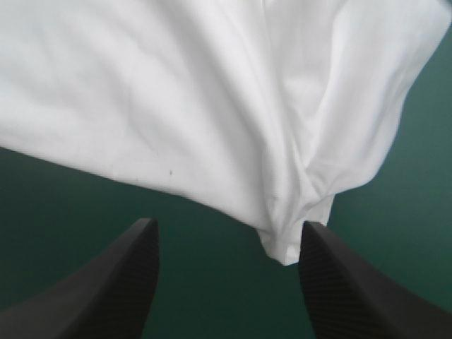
> I need the distance from the fingertips to the T-shirt at pixel column 212, row 92.
A. 21.1cm
B. 11.6cm
C. 6.4cm
D. 38.4cm
B. 11.6cm
